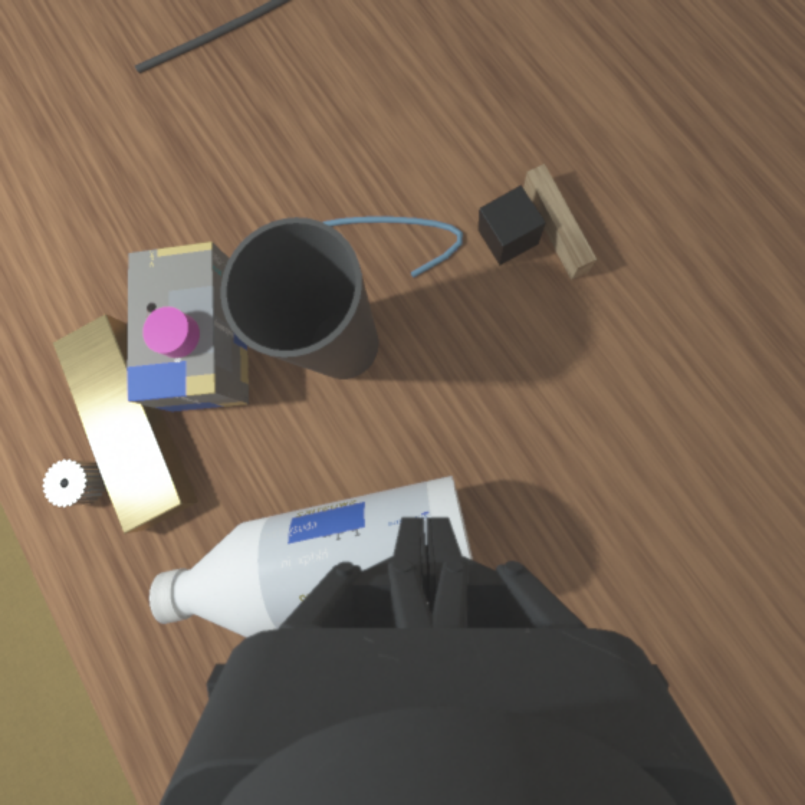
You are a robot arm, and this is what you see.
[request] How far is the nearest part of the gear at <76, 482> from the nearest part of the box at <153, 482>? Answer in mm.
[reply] 11
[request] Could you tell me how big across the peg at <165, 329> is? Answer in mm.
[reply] 29
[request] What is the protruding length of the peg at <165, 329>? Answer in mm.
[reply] 14
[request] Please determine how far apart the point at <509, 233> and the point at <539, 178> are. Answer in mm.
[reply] 49
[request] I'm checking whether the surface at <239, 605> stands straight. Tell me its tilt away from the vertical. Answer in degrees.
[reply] 74
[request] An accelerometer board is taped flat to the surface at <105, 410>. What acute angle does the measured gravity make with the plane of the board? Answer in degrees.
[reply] 90
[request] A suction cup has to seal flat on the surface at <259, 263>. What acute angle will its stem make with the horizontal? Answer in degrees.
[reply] 6
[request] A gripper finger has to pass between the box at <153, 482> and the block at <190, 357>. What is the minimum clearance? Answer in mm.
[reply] 7
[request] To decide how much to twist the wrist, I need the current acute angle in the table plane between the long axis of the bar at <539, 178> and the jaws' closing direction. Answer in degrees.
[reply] 67
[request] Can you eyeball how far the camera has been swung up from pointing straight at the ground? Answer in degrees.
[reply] 11
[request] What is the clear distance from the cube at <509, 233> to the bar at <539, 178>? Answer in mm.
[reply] 8
